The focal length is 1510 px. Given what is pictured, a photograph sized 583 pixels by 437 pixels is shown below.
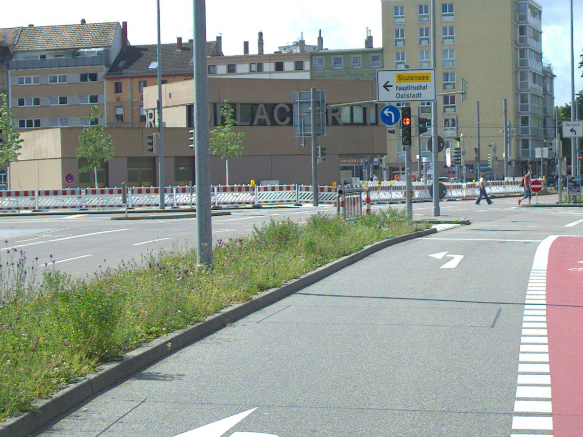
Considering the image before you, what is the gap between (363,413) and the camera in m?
9.93

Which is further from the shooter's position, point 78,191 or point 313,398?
point 78,191

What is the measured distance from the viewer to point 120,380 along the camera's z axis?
11018 millimetres

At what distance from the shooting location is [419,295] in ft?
62.7

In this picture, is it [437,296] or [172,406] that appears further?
[437,296]

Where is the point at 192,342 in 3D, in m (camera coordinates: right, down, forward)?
(-0.88, 1.10, 13.58)

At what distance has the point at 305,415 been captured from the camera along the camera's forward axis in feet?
32.2

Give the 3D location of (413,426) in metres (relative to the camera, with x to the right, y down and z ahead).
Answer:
(0.76, 1.28, 9.41)

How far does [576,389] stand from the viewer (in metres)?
11.1

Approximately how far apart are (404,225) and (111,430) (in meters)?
25.9

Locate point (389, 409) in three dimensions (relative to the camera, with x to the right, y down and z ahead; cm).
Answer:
(65, 127, 1008)

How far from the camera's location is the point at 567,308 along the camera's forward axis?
58.3 ft

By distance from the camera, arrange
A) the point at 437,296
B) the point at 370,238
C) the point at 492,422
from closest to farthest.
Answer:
1. the point at 492,422
2. the point at 437,296
3. the point at 370,238

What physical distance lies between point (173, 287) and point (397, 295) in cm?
473

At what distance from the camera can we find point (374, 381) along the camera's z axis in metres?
11.4

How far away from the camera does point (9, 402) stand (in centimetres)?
900

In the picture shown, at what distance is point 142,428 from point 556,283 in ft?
42.9

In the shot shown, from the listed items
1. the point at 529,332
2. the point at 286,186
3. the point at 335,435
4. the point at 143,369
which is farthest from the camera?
the point at 286,186

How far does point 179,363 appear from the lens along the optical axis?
12.5 meters

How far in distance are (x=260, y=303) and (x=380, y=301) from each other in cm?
198

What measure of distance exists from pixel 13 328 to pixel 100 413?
2.13 m

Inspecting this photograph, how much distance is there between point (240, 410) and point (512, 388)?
223cm

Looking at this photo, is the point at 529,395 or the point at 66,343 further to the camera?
the point at 66,343
